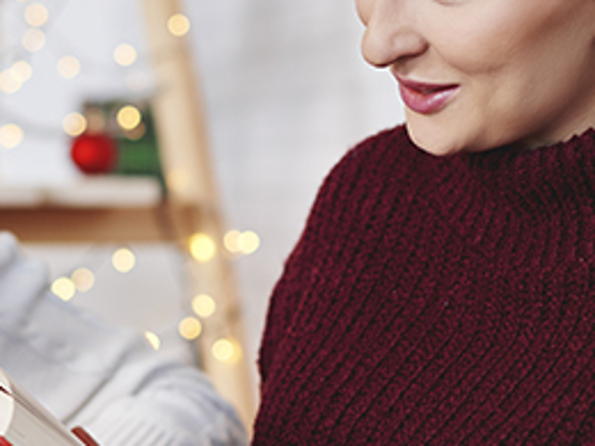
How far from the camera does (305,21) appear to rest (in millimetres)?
2625

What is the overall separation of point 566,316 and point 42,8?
2510 mm

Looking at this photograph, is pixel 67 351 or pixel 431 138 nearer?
pixel 431 138

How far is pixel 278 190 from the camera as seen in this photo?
277 cm

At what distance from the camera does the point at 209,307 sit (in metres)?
2.31

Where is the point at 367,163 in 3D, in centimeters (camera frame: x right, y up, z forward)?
(6, 5, 117)

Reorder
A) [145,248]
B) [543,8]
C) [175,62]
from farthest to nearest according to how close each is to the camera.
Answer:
[145,248]
[175,62]
[543,8]

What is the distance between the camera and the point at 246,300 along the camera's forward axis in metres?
2.87

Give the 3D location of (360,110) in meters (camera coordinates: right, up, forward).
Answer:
(0.10, 0.19, 2.38)

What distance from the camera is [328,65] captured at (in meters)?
2.51

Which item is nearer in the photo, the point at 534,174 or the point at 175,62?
the point at 534,174

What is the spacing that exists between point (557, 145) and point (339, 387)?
0.79ft

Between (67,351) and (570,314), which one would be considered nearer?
(570,314)

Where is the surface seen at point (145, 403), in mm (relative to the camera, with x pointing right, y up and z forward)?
(-144, -171, 1287)

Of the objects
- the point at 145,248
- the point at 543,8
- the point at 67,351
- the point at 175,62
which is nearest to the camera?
the point at 543,8

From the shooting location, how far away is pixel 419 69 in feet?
3.29

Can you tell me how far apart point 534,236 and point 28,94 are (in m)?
2.59

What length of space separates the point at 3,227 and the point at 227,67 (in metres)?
0.95

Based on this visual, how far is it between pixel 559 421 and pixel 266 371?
0.30 meters

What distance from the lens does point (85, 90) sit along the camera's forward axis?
3429mm

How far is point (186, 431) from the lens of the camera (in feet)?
4.14

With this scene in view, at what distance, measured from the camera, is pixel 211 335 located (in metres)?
2.32

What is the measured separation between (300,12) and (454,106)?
66.4 inches
